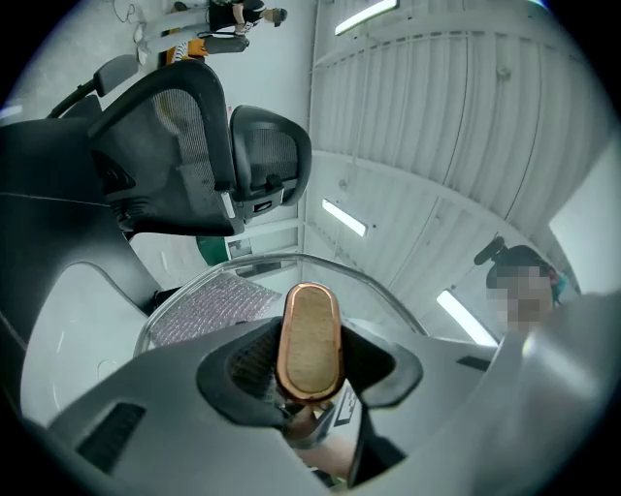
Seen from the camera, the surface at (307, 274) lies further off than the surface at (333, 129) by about 2.80 meters.
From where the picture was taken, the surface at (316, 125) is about 2.65 meters away.
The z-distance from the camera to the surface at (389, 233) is 2.03 meters.
